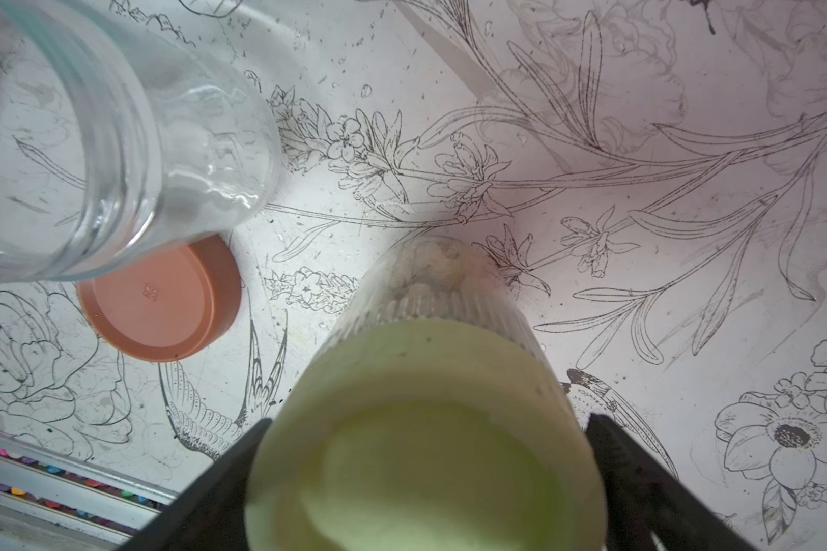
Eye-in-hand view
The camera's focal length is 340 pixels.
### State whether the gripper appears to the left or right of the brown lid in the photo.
right

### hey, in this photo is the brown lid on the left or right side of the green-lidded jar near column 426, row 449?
left

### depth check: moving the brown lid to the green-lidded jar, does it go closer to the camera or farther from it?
closer

